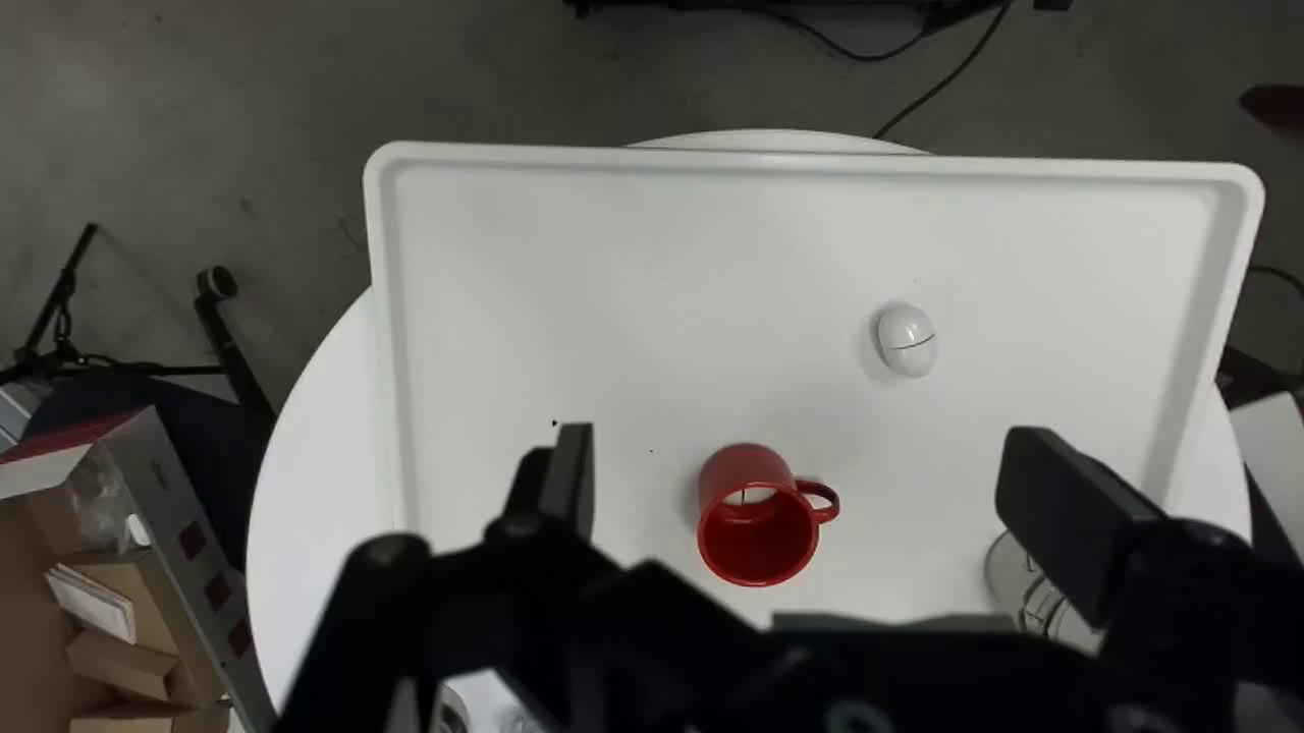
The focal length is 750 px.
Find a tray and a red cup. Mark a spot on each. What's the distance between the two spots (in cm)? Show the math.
Tray: pixel (800, 444), depth ~ 62.9 cm
Red cup: pixel (750, 469), depth ~ 60.2 cm
Offset across the image ~ 4.9 cm
Depth offset = 62.9 - 60.2 = 2.7 cm
Total distance = sqrt(offset across the image**2 + depth offset**2) = sqrt(4.9**2 + 2.7**2) = 5.6 cm
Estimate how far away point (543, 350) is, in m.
0.612
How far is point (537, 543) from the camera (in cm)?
11.1
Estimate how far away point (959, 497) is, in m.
0.645
